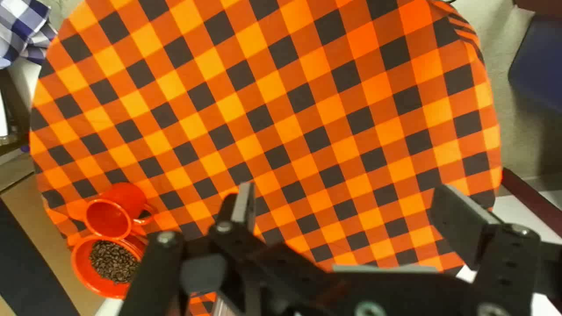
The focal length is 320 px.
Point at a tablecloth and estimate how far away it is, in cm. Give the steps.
Pixel: (272, 127)
Edges: (30, 135), (499, 135)
Size in pixels = 499 - 30 = 469 px
Real size ≈ 85.2 cm
Depth = focal length × real size / size in pixels = 320 × 85.2 / 469 = 58.1 cm
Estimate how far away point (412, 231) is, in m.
0.639
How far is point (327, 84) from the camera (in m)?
0.529
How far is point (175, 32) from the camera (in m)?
0.515
